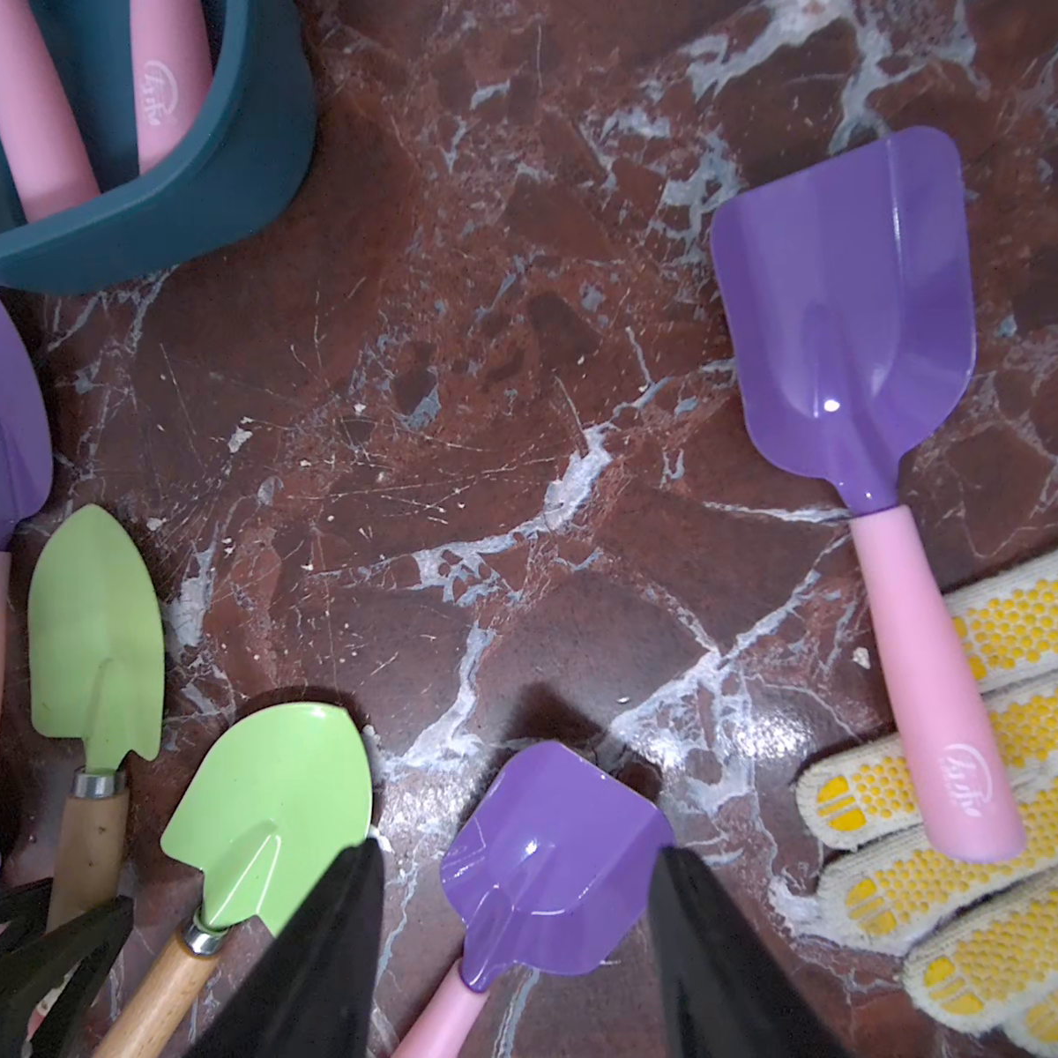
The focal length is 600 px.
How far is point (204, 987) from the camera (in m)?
0.268
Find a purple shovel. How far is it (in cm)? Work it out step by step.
Location: (547, 865)
Edge pixels: (441, 874), (585, 973)
Size in pixels = sqrt((585 - 441)**2 + (973 - 874)**2) = 175 px
Actual size ~ 6.5 cm
Distance = focal length * actual size / size in pixels = 600 * 6.5 / 175 = 22.3 cm
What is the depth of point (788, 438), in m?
0.194
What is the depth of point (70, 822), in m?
0.243
